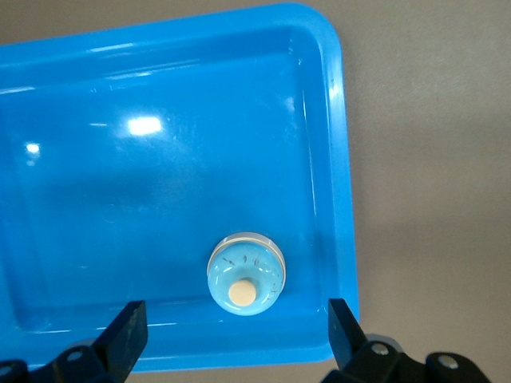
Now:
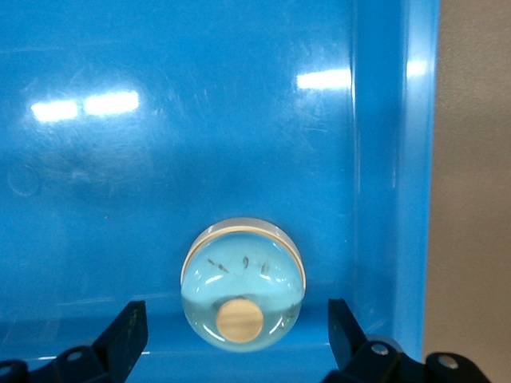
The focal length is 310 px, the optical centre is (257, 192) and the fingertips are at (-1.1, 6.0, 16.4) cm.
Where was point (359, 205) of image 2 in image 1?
[315, 206]
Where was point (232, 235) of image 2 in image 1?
[237, 243]
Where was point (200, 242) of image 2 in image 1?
[219, 247]
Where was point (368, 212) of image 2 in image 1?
[320, 210]
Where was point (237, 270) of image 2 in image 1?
[240, 263]
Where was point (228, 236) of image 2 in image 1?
[235, 244]
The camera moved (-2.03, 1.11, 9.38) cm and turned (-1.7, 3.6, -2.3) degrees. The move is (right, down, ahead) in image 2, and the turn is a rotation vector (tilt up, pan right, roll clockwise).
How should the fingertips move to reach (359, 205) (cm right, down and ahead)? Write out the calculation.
Same point in image 1: (315, 206)
Lens distortion: small
Without the rotation = (315, 206) rotated by (1.7, -3.6, 2.3) degrees = (295, 199)
Parallax in x = 295 - 359 = -64 px
Pixels from centre = 295 - 257 = 38 px
Depth = (focal length · move right - pixels from centre · move ahead) / parallax = (310 · (-2.03) - 38 · 9.38) / (-64) = (-629.3 - 356.44) / (-64) = -985.74 / (-64) = 15.4 cm
Right of the camera = (x - centre x) · depth / focal length = (359 - 257) · 15.4 / 310 = 5.1 cm
Down from the camera = (y - centre y) · depth / focal length = (205 - 192) · 15.4 / 310 = 0.6 cm
Offset = (right, down, depth) - fingertips = (5.1, 0.6, 15.4) - (-1.1, 6.0, 16.4) = (6.2, -5.4, -1.0) cm
Between the fingers? no
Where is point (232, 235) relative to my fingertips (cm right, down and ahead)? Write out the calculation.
Same point in image 1: (237, 243)
Lens distortion: small
Without the rotation = (237, 243) rotated by (1.7, -3.6, 2.3) degrees = (216, 233)
Parallax in x = 216 - 232 = -16 px
Pixels from centre = 216 - 257 = -41 px
Depth = (focal length · move right - pixels from centre · move ahead) / parallax = (310 · (-2.03) - (-41) · 9.38) / (-16) = (-629.3 - (-384.58)) / (-16) = -244.72 / (-16) = 15.3 cm
Right of the camera = (x - centre x) · depth / focal length = (232 - 257) · 15.3 / 310 = -1.2 cm
Down from the camera = (y - centre y) · depth / focal length = (235 - 192) · 15.3 / 310 = 2.1 cm
Offset = (right, down, depth) - fingertips = (-1.2, 2.1, 15.3) - (-1.1, 6.0, 16.4) = (-0.1, -3.9, -1.1) cm
Between the fingers? no
